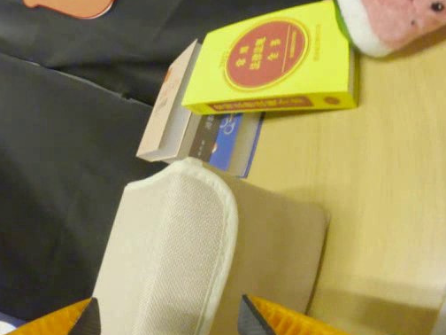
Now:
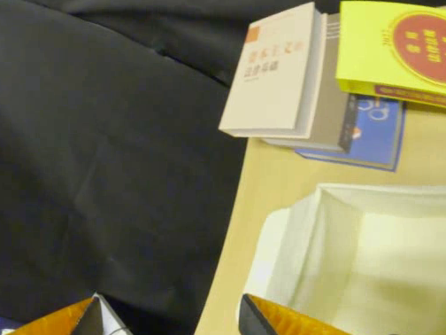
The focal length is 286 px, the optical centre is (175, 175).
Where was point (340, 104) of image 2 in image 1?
[195, 125]
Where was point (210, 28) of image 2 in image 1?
[153, 71]
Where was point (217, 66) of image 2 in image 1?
hidden
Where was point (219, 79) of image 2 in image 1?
hidden
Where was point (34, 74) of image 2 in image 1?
[28, 119]
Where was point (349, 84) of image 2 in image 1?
[193, 108]
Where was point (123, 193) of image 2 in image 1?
[100, 213]
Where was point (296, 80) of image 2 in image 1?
[169, 110]
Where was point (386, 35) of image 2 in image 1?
[224, 56]
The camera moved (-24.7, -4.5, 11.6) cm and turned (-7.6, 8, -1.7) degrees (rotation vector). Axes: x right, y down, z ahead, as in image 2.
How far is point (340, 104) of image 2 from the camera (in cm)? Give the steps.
In image 1: (195, 125)
Lens distortion: too large to triangulate
Depth by eye ≈ 32.8 cm
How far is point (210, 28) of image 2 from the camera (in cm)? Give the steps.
In image 1: (153, 71)
Lens distortion: too large to triangulate
Depth by eye ≈ 61.3 cm
